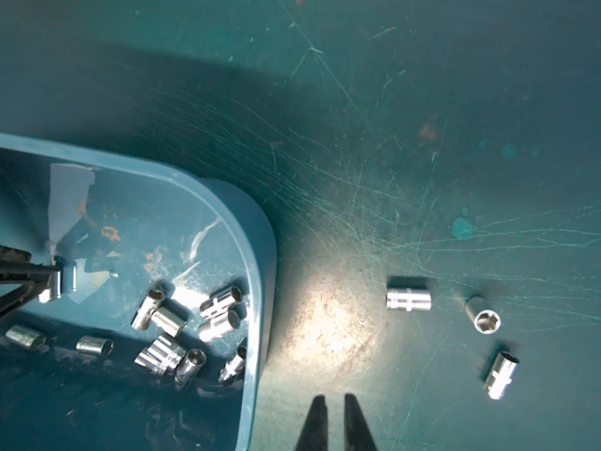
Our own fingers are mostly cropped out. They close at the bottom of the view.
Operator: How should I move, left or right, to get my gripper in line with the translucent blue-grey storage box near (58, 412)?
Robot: left
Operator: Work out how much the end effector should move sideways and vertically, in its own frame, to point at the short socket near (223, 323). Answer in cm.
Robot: left by 7.2, down by 3.6
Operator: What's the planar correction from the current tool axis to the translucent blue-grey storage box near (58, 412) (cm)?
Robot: left by 17.7, down by 8.3
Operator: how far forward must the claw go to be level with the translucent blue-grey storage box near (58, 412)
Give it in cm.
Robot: 6.7
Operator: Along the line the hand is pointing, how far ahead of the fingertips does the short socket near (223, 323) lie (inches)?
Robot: 3.6
